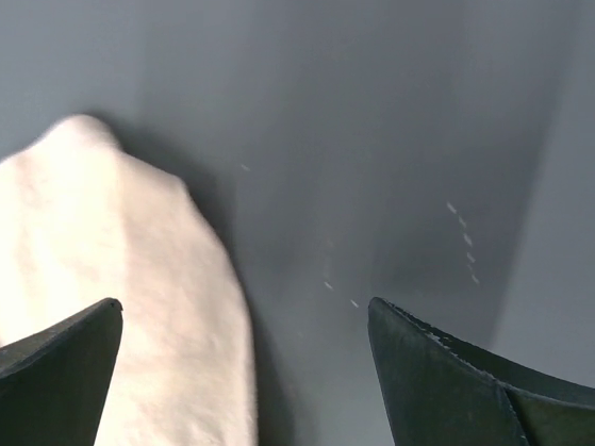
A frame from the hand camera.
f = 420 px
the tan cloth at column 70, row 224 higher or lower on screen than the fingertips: higher
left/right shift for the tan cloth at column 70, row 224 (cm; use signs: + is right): -8.3
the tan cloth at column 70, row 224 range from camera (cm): 19.7
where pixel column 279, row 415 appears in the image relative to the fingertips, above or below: below
